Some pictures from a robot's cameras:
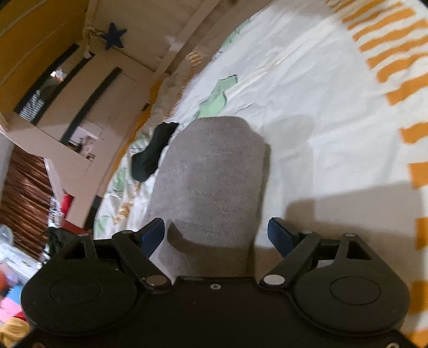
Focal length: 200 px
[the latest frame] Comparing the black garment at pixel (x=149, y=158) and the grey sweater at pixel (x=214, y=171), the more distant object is the black garment.
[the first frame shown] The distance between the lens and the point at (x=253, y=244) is 13.8 cm.
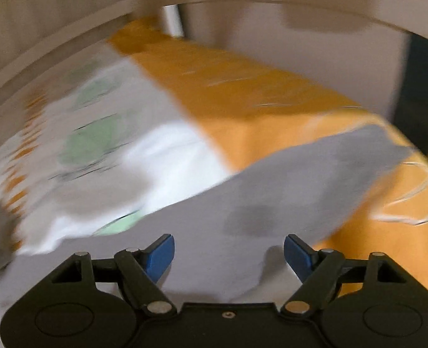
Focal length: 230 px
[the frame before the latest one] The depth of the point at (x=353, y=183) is 9.4 cm.
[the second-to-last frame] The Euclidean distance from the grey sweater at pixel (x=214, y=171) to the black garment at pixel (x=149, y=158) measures 55.9 cm.
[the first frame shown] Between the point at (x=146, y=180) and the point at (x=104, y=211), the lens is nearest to the point at (x=146, y=180).
